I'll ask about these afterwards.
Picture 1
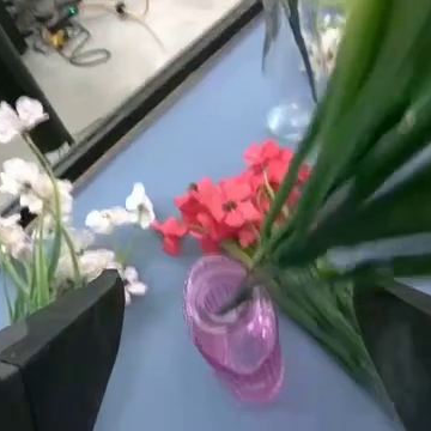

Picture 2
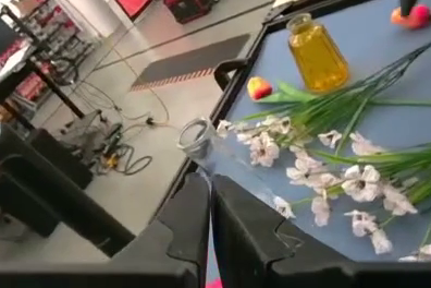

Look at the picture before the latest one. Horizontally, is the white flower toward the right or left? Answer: left
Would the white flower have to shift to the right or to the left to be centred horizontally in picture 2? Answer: left
